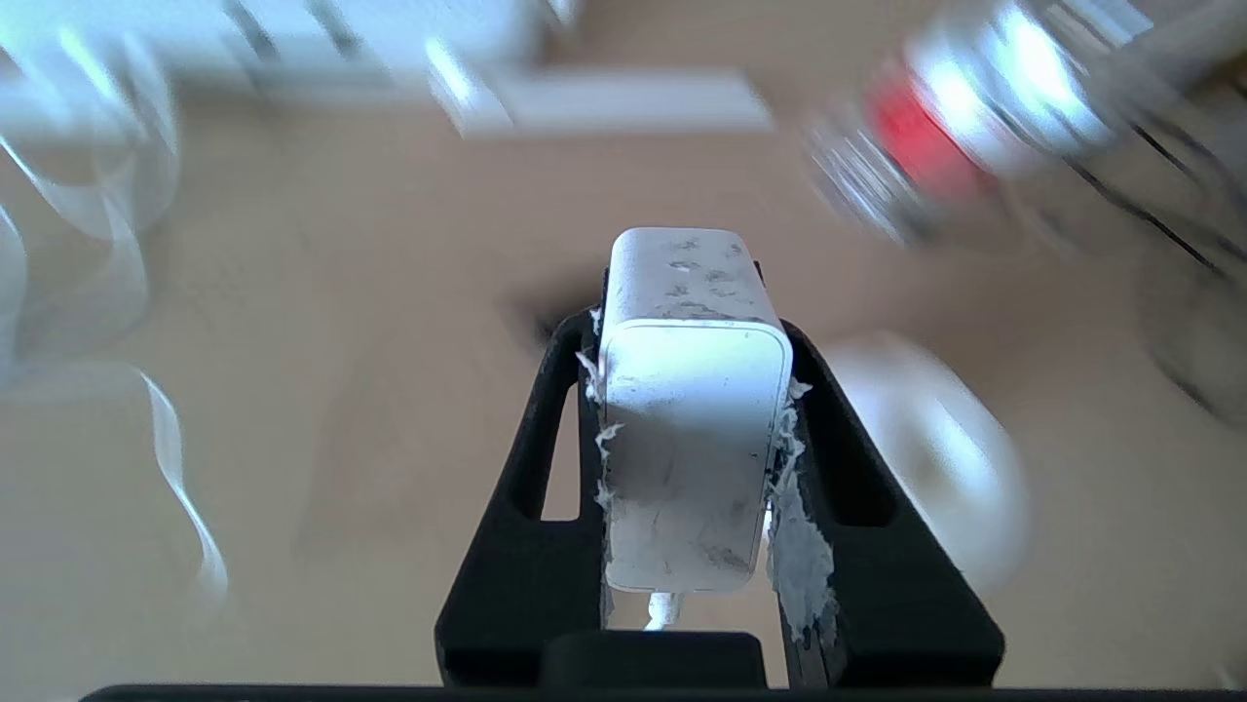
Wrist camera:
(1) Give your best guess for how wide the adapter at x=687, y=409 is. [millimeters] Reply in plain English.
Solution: In reality, the adapter at x=687, y=409 is 31 millimeters wide.
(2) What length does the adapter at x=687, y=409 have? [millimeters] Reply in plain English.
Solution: The estimate for the length of the adapter at x=687, y=409 is 71 millimeters.
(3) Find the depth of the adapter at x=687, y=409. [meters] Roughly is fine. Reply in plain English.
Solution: The camera is separated from the adapter at x=687, y=409 by 0.10 meters.
